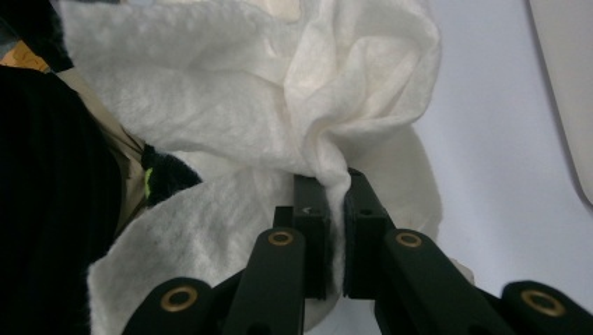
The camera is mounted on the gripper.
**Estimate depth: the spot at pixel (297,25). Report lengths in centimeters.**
12.7 centimeters, roughly.

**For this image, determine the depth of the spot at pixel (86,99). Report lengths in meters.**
That's 0.359 meters.

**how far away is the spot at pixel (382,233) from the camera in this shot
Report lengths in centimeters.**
Roughly 7.6 centimeters.

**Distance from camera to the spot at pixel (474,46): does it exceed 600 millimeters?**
no

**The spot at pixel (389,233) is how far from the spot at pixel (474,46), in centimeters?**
Looks like 27.7 centimeters.

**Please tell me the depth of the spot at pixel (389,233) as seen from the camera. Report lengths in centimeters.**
About 7.2 centimeters from the camera.

